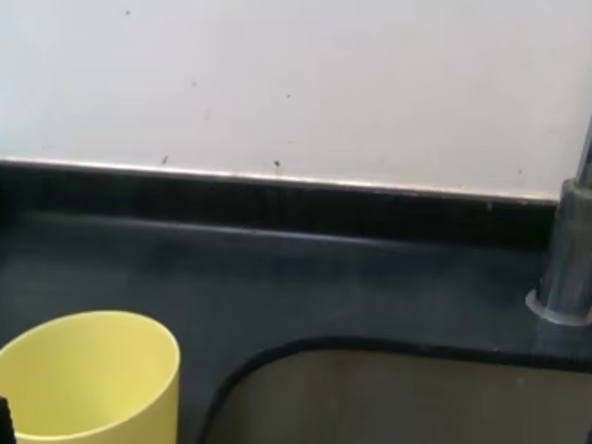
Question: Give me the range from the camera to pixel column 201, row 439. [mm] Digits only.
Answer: 297

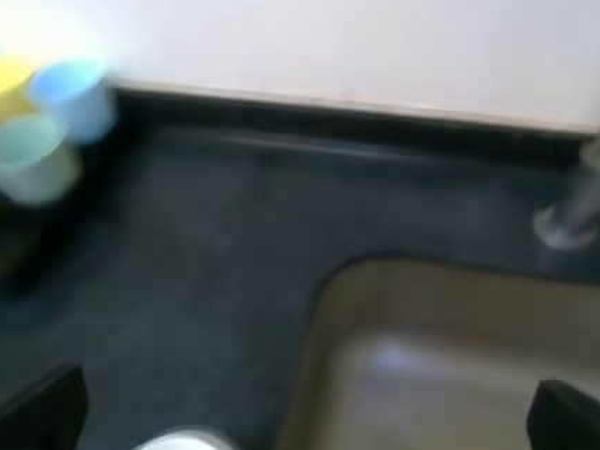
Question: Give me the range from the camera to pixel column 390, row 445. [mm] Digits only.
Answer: 320

